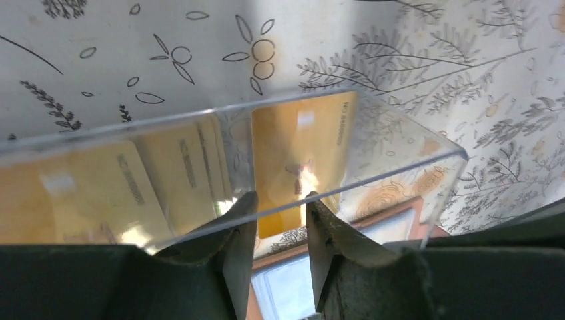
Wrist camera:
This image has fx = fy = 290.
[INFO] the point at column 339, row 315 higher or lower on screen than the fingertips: lower
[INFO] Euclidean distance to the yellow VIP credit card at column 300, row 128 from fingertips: 4 cm
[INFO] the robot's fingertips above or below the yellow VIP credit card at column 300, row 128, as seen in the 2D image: below
